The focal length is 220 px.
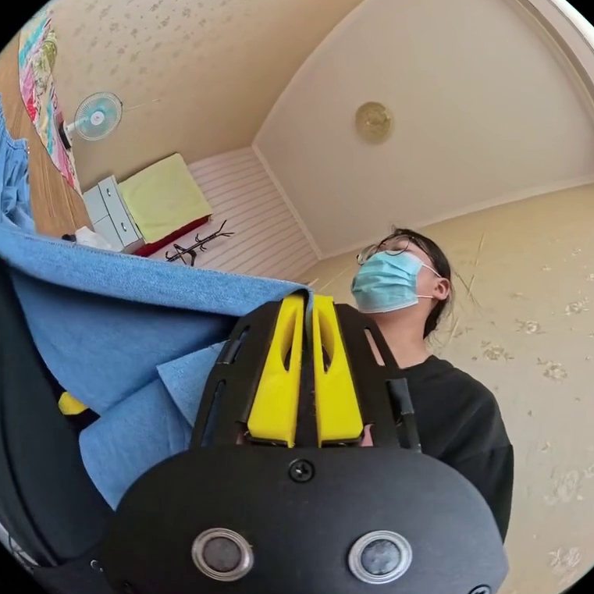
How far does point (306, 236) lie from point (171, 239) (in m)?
2.533

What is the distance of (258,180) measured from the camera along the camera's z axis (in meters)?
3.851

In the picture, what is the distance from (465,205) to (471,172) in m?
0.424

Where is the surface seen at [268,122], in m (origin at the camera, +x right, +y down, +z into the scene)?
(-0.564, -3.076, 3.182)

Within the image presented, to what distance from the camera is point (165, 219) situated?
2700 mm

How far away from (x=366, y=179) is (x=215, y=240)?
2502mm

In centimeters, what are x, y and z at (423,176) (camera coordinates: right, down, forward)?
(153.6, -151.1, 221.1)

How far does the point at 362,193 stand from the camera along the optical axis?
296.2 centimetres

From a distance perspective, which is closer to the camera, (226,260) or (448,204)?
(448,204)

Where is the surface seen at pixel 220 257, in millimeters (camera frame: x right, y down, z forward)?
(-1251, -633, 3470)

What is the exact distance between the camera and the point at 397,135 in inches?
82.74

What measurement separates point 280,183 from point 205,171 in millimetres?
1447

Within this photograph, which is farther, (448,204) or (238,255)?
(238,255)

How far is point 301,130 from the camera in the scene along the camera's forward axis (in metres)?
2.917

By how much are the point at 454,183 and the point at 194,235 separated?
3685 mm

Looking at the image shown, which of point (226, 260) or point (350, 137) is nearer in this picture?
point (350, 137)

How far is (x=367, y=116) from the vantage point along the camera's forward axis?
2.169 meters

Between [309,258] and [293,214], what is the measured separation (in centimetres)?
94.8

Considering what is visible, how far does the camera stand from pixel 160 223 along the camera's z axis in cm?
266.8

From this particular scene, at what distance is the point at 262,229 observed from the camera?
386.9 centimetres

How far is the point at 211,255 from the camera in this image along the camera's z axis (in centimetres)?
338.0
